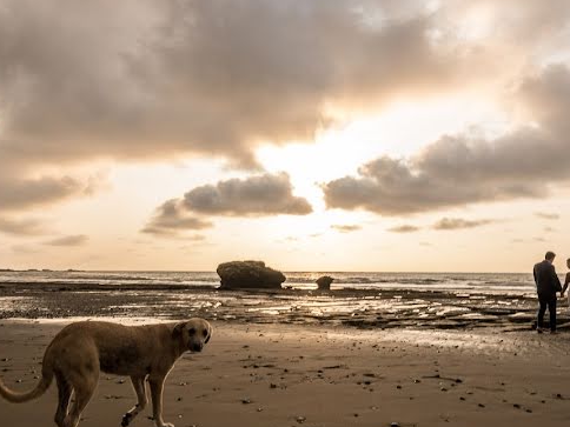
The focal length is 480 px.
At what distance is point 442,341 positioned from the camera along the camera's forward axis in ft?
46.1

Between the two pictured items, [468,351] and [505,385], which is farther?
[468,351]

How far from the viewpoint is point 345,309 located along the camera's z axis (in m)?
26.0

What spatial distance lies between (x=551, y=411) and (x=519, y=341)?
8274 mm

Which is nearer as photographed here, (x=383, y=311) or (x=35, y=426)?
(x=35, y=426)

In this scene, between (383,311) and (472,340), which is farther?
(383,311)

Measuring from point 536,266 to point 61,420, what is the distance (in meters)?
16.6

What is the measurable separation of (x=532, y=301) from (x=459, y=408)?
26262 mm

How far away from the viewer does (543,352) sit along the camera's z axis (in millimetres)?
11751

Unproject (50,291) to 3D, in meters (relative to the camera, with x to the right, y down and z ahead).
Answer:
(-20.17, 7.00, 46.68)

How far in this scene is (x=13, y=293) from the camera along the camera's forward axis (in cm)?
4254

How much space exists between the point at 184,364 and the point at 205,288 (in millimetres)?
43288

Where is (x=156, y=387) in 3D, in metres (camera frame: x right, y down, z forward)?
(-1.61, 2.30, 6.65)

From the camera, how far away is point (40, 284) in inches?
2412

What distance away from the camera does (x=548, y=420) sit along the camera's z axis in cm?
595

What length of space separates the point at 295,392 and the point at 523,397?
372 centimetres

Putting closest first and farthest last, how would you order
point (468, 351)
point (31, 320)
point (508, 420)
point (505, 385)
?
1. point (508, 420)
2. point (505, 385)
3. point (468, 351)
4. point (31, 320)

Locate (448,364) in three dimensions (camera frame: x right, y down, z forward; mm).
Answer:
(3665, 3388, 10204)

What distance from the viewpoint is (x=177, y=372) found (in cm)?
996

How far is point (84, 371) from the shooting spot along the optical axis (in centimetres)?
596

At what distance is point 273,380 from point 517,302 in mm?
24650

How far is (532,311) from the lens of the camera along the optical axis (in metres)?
23.2

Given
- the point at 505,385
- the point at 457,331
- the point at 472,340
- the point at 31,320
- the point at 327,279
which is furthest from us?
the point at 327,279
